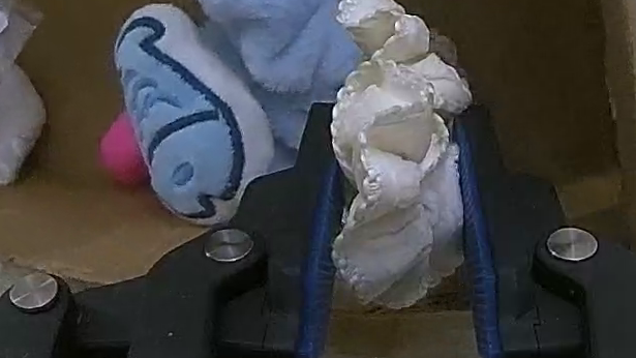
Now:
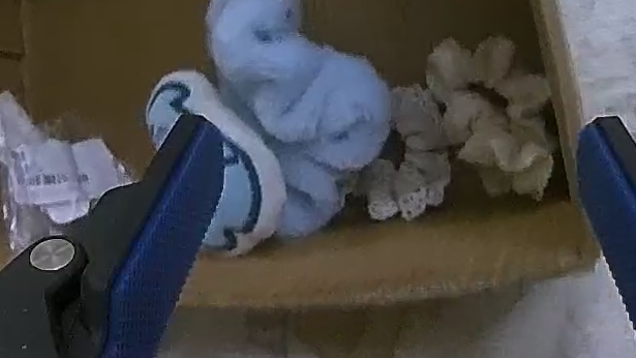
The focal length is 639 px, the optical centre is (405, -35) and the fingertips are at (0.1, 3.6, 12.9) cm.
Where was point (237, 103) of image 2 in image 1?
[222, 46]
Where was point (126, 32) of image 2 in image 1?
out of view
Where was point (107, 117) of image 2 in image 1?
[71, 56]
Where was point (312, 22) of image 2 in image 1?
out of view
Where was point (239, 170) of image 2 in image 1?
[219, 126]
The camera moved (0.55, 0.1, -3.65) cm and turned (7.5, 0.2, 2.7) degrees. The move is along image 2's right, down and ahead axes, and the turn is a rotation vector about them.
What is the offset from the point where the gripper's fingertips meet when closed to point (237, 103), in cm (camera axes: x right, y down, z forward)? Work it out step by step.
In image 1: (222, 46)
Lens distortion: too large to triangulate
Estimated depth ~ 20.7 cm
Right of the camera ~ -5.7 cm
Down from the camera ~ 4.7 cm
Offset = (right, down, depth) - fingertips = (-5.7, 4.7, 20.7) - (0.1, 3.6, 12.9) = (-5.8, 1.1, 7.8) cm
If I closed now, would that point be between the fingertips? no
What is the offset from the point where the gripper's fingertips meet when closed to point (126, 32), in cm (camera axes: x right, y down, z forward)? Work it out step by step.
In image 1: out of view, so can't triangulate
Estimated depth ~ 28.8 cm
Right of the camera ~ -13.5 cm
Down from the camera ~ 3.3 cm
Offset = (right, down, depth) - fingertips = (-13.5, 3.3, 28.8) - (0.1, 3.6, 12.9) = (-13.6, -0.3, 15.9) cm
If I closed now, would that point be between the fingertips? no
